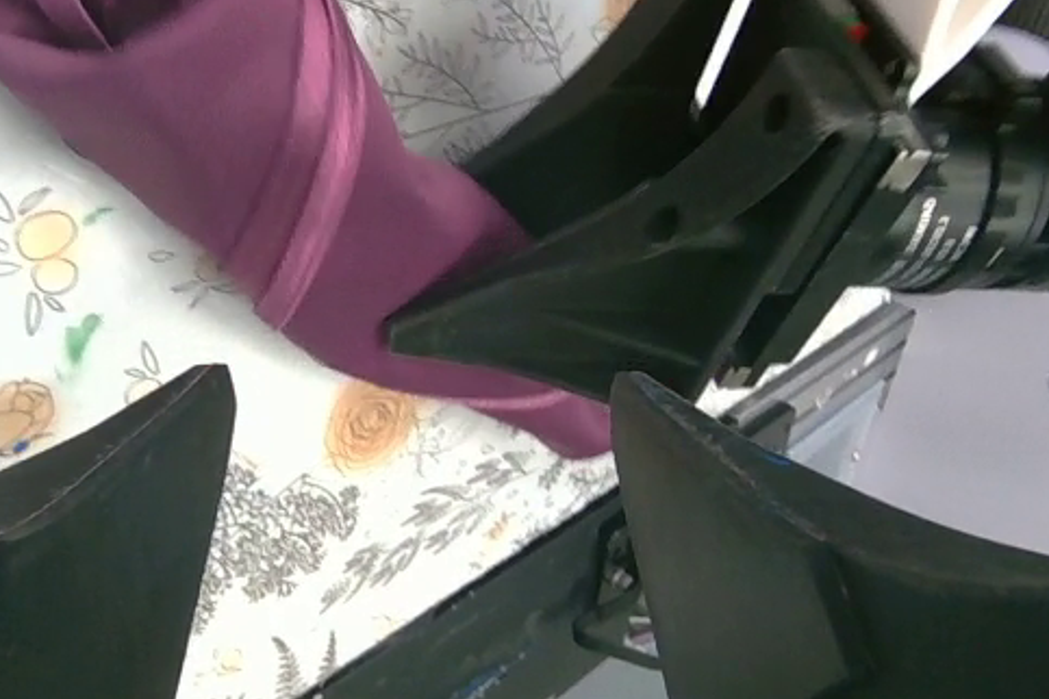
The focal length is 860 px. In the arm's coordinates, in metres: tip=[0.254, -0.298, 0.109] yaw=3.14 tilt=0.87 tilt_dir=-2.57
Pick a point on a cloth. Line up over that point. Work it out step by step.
Cloth: pixel (155, 11)
Going straight down, the gripper lands at: (167, 248)
Offset right in the picture ≈ -0.003 m
Offset up in the picture ≈ 0.057 m
Picture right, in the arm's axes = (cos(yaw), sin(yaw)) = (cos(3.14), sin(3.14)) = (-1.000, 0.002)
Picture up, in the arm's axes = (-sin(yaw), cos(yaw)) = (-0.002, -1.000)
Move = offset right × picture right + offset up × picture up = -0.003 × (-1.000, 0.002) + 0.057 × (-0.002, -1.000) = (0.003, -0.057) m
Target = tip + move = (0.254, -0.298) + (0.003, -0.057) = (0.257, -0.355) m
Distance to move = √(0.003² + (-0.057)²) = 0.057 m
Already lined up (within 0.02 m)? 0.057 ≥ 0.02, so no
